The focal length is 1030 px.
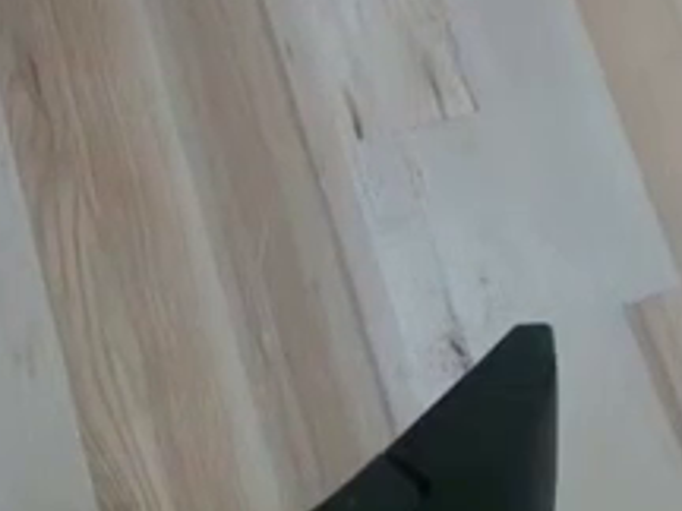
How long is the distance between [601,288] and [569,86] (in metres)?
0.066

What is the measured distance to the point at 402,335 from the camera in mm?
298

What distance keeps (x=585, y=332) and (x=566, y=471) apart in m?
0.041

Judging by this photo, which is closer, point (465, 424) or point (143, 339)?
point (465, 424)

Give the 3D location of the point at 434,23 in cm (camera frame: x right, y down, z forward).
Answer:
(3.0, -7.3, 32.2)

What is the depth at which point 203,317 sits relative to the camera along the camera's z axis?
11.66 inches

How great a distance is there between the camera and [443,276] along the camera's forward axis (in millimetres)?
303

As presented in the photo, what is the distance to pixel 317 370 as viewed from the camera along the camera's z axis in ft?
0.967

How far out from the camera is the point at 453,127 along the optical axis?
31.5 centimetres

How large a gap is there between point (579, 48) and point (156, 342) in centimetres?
15.7

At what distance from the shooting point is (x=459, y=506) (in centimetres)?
6.8

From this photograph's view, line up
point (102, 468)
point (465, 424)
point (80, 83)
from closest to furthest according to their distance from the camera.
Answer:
point (465, 424) < point (102, 468) < point (80, 83)

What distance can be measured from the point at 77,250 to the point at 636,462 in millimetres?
168

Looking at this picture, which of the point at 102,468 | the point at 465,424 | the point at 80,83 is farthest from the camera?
the point at 80,83

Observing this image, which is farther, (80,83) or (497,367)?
(80,83)

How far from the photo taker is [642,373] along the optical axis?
300 millimetres

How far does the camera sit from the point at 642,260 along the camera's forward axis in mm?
309

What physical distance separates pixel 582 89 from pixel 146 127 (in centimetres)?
13.3

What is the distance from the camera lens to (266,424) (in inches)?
11.43

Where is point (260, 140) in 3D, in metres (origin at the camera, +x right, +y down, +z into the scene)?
(-0.022, -0.034, 0.309)

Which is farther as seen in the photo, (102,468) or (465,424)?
(102,468)

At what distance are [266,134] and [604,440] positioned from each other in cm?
13.3

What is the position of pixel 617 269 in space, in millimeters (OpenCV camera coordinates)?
(85, 5, 307)
